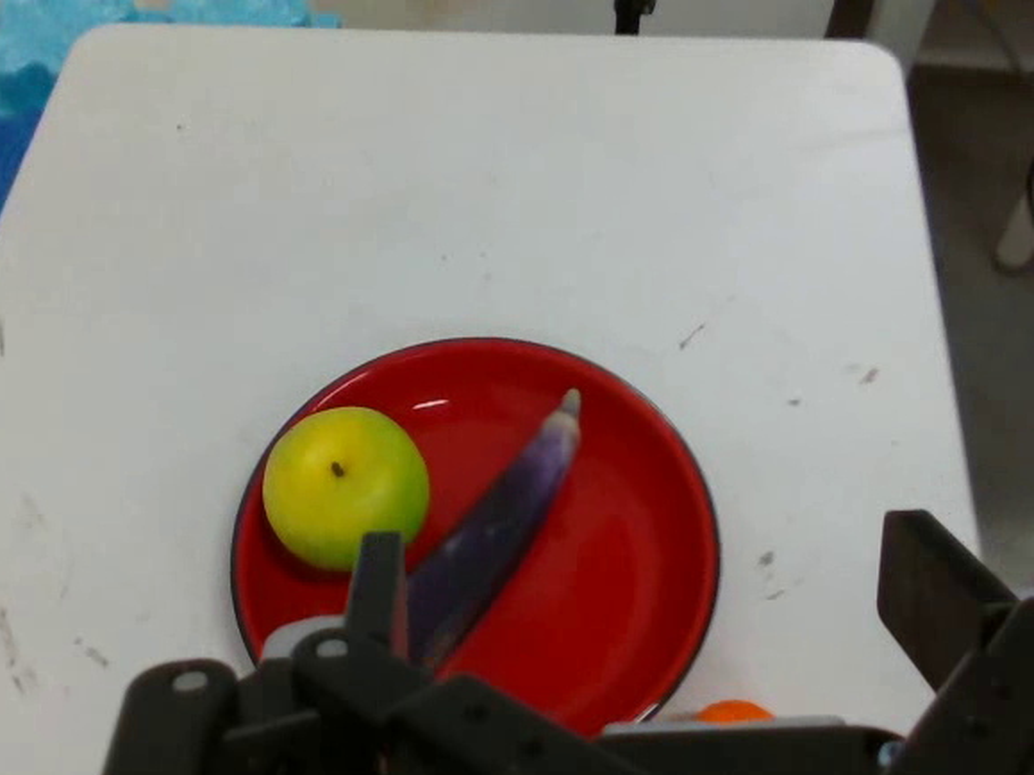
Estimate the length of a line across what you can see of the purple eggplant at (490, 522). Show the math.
Real size ≈ 3.6 cm
Edges: (471, 507), (525, 551)
Apparent size = √((525 - 471)² + (551 - 507)²) = 70 px
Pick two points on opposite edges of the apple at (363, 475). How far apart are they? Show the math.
Real size ≈ 8.2 cm
Edges: (271, 521), (417, 450)
Apparent size = √((417 - 271)² + (521 - 450)²) = 162 px
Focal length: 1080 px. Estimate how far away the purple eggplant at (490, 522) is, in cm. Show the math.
Depth = focal length × real size / apparent size = 1080 × 3.6 / 70 = 55.5 cm
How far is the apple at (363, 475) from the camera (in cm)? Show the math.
Depth = focal length × real size / apparent size = 1080 × 8.2 / 162 = 54.7 cm
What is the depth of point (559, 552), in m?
0.57
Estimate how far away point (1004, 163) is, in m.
1.47
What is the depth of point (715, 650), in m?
0.54
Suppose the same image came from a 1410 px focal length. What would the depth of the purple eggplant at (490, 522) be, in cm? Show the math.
Depth = focal length × real size / apparent size = 1410 × 3.6 / 70 = 72.5 cm
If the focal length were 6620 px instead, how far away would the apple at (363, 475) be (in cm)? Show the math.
Depth = focal length × real size / apparent size = 6620 × 8.2 / 162 = 335.1 cm
